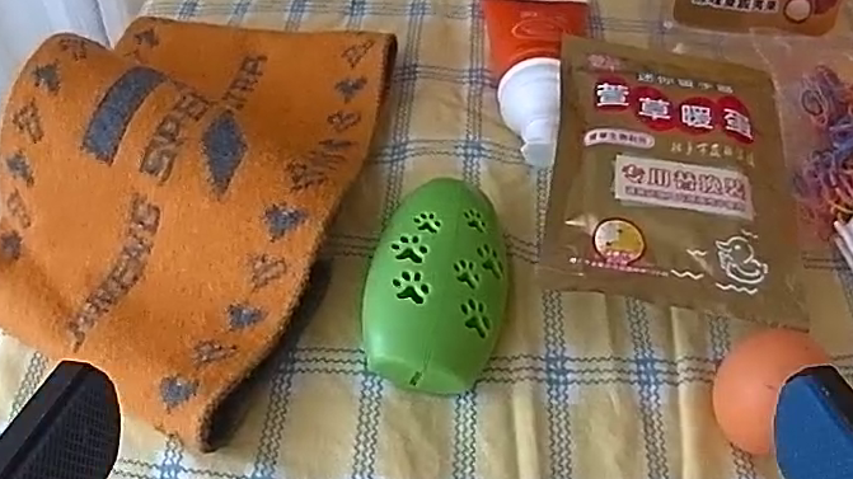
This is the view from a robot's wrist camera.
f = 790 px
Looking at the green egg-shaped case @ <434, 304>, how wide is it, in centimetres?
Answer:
4.4
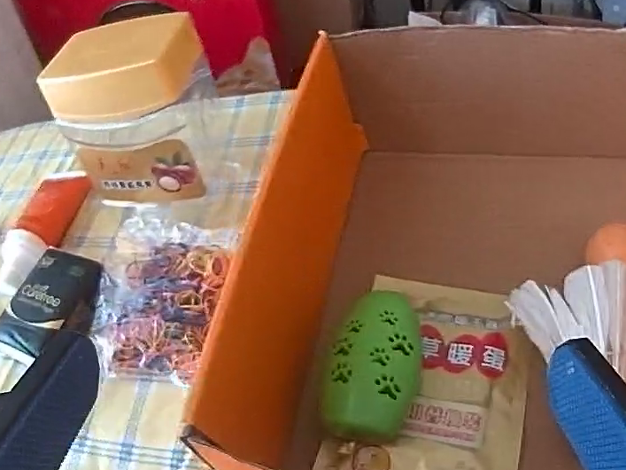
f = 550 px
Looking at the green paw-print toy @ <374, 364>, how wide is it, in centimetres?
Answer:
4.0
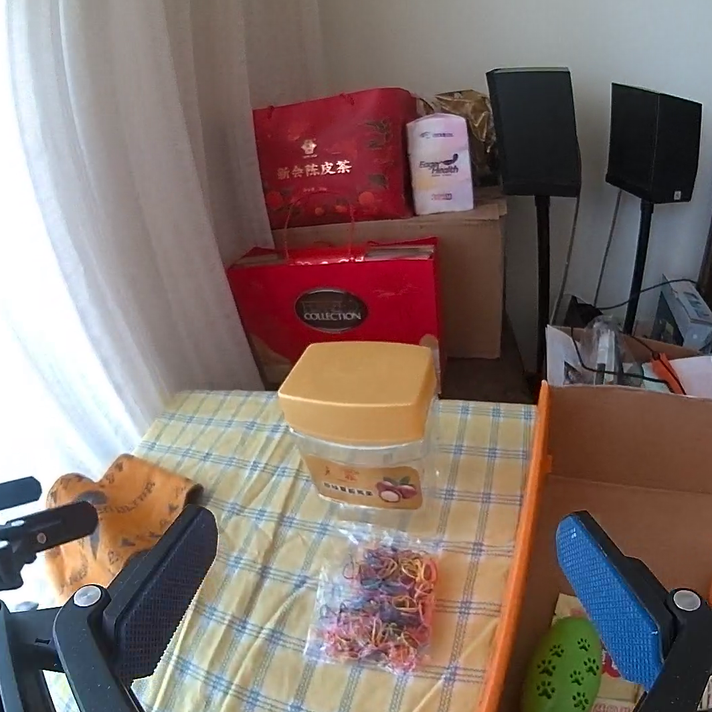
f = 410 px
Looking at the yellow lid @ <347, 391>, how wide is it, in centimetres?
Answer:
9.1
